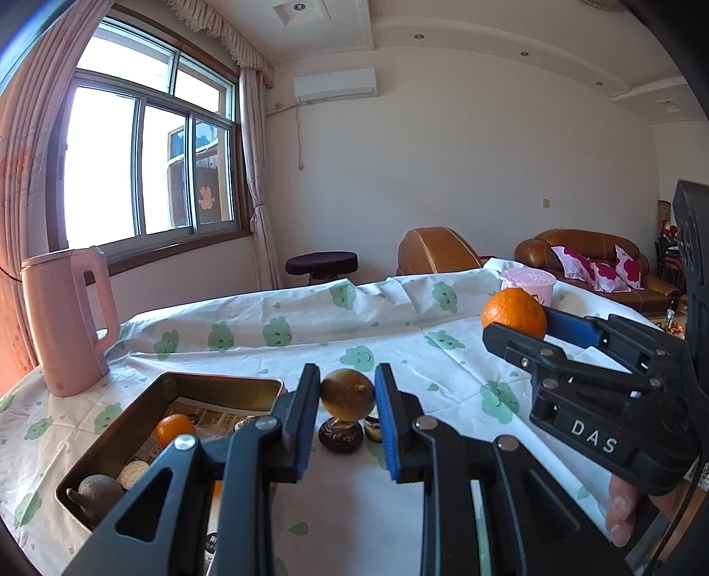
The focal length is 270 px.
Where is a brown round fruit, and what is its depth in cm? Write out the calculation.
Position in the image: (345, 391)
Endpoints: (347, 368), (347, 421)
Span in pixels = 421 - 368 = 53 px
Real span ≈ 2.5 cm
Distance from the camera = focal length · real span / span in pixels = 270 · 2.5 / 53 = 12.7 cm
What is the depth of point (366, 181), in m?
2.31
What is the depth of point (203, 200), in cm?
174.9
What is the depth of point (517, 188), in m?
2.12
